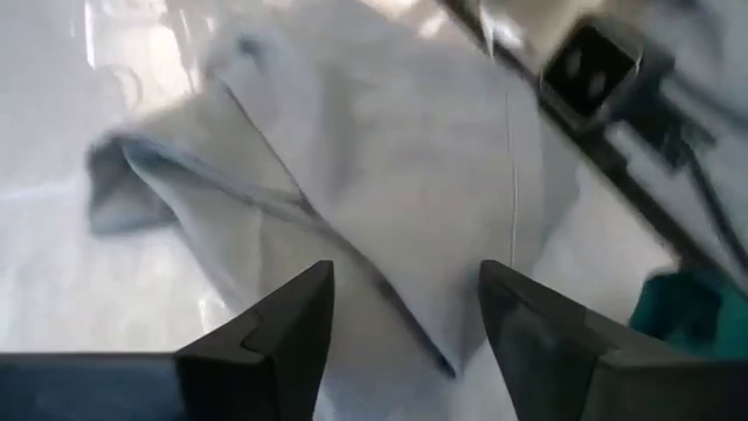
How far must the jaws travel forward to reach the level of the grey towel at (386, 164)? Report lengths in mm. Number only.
52
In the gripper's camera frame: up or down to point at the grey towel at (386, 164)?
up
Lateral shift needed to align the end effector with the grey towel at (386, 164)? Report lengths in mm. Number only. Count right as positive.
-7
